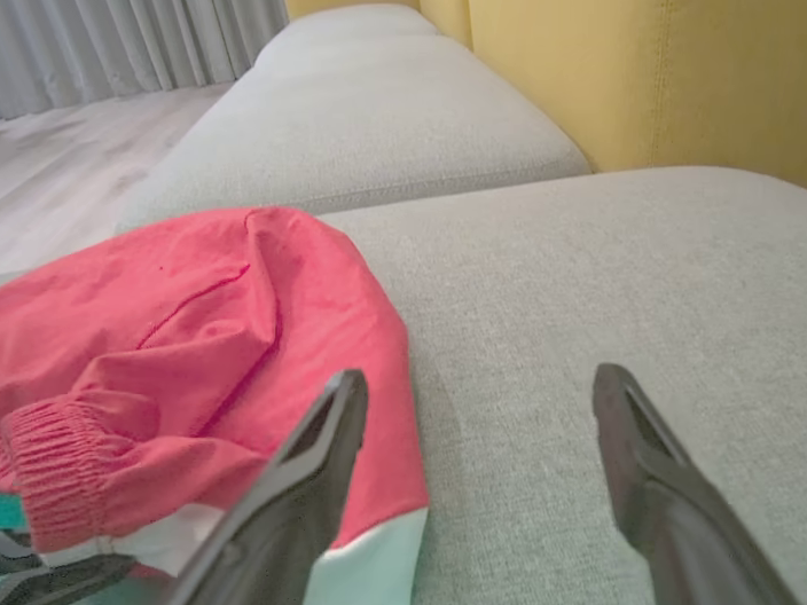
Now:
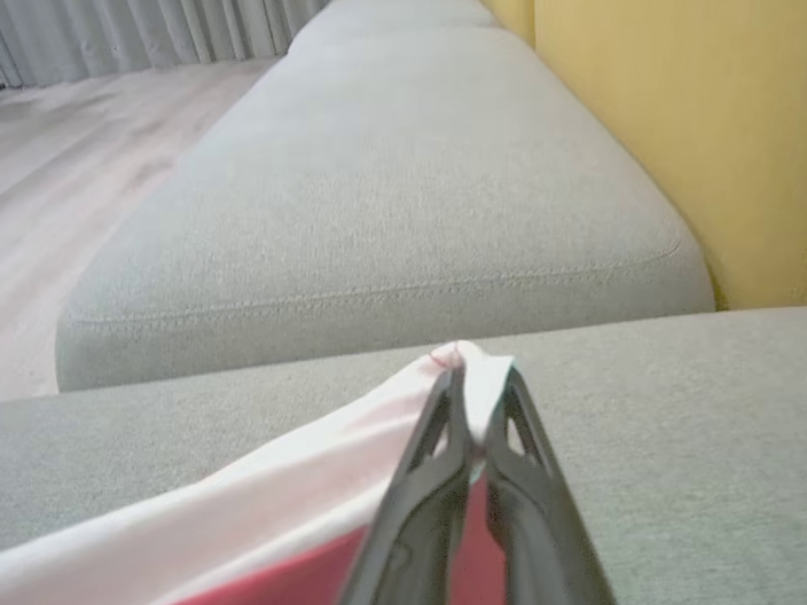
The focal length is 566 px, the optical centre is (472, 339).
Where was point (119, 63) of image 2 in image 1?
[82, 93]
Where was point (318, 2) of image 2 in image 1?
[273, 29]
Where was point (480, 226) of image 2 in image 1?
[426, 147]
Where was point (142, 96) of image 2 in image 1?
[110, 121]
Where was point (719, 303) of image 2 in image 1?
hidden
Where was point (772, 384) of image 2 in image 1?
[600, 190]
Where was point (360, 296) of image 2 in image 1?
[342, 195]
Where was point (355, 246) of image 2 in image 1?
[336, 164]
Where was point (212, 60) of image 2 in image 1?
[173, 86]
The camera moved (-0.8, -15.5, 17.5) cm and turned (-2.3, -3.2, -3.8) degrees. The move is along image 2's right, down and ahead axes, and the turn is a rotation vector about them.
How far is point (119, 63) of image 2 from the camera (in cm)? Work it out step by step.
In image 1: (82, 93)
Lens distortion: small
Corrected for the turn = (82, 93) rotated by (2.3, 3.2, 3.8) degrees = (137, 51)
Shift in x = 137 − 119 = 18 px
Pixels from centre = 137 − 472 = -335 px
Depth = (focal length × move right − pixels from centre × move ahead) / shift = (566 × (-0.8) − (-335) × 17.5) / 18 = (-452.8 − (-5862.5)) / 18 = 5409.7 / 18 = 300.5 cm
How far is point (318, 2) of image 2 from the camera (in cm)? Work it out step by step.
In image 1: (273, 29)
Lens distortion: small
Corrected for the turn = (273, 29) rotated by (2.3, 3.2, 3.8) degrees = (325, -7)
Shift in y = -7 − 2 = -9 px, too small to triangulate
Depth by eye ≈ 297.3 cm
